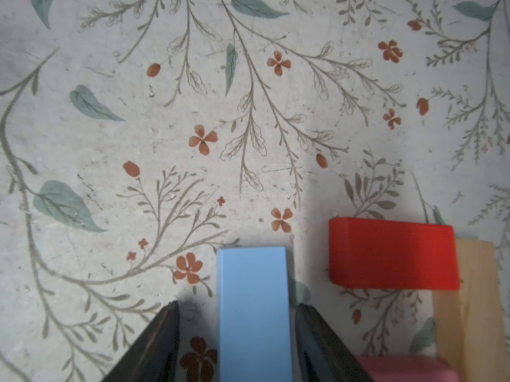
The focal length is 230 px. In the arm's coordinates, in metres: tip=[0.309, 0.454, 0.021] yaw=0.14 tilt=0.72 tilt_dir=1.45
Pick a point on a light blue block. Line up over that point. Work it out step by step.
Light blue block: pixel (253, 341)
Spot straight below the gripper: (242, 318)
Error right in the picture ≈ 0.002 m
Error up in the picture ≈ -0.005 m
Picture right, in the arm's axes = (cos(yaw), sin(yaw)) = (cos(0.14), sin(0.14)) = (0.990, 0.140)
Picture up, in the arm's axes = (-sin(yaw), cos(yaw)) = (-0.140, 0.990)
Move = error right × picture right + error up × picture up = 0.002 × (0.990, 0.140) + (-0.005) × (-0.140, 0.990) = (0.003, -0.005) m
Goal = tip + move = (0.309, 0.454) + (0.003, -0.005) = (0.312, 0.449) m
Distance to move = √(0.003² + (-0.005)²) = 0.006 m
Lined up already (within 0.02 m)? 0.006 < 0.02, so yes
